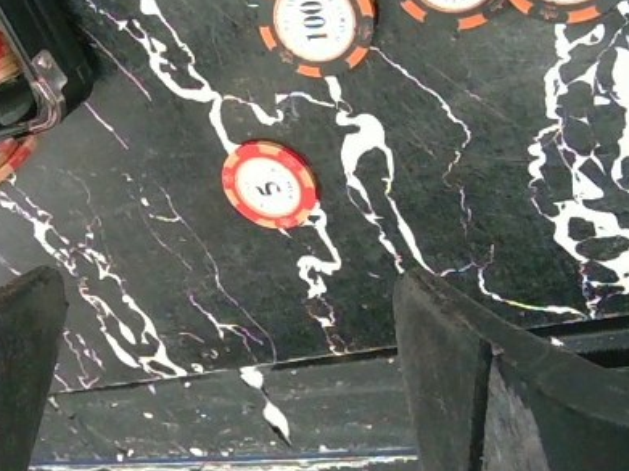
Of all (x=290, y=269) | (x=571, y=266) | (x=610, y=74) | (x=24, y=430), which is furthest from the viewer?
(x=290, y=269)

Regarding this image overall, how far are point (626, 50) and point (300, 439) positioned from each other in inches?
10.34

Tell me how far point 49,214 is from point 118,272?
1.75 inches

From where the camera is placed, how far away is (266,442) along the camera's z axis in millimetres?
400

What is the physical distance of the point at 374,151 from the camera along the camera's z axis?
0.257m

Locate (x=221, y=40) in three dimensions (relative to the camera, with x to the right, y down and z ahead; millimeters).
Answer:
(-34, -70, 247)

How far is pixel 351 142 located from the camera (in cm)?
25.7

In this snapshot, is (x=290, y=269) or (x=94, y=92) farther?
(x=290, y=269)

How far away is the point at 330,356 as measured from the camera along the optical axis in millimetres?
336

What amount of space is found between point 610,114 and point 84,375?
0.323 meters

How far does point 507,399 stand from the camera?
8.8cm

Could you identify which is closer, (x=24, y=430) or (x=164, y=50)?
(x=24, y=430)

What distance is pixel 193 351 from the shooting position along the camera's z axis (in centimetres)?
36.4

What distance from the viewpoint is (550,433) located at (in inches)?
3.02

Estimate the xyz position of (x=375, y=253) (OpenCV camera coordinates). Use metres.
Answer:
(0.024, 0.007, 0.285)

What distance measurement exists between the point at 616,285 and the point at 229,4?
17.1cm

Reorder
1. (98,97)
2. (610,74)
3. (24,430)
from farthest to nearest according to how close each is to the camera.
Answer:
(98,97), (610,74), (24,430)

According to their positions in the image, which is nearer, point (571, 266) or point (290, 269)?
point (571, 266)

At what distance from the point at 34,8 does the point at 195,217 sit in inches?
4.32

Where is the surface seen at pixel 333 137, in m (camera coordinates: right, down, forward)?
(0.007, -0.036, 0.258)

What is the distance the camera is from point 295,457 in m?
0.395

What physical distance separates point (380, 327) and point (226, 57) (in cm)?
13.5

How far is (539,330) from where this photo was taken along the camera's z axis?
287 millimetres
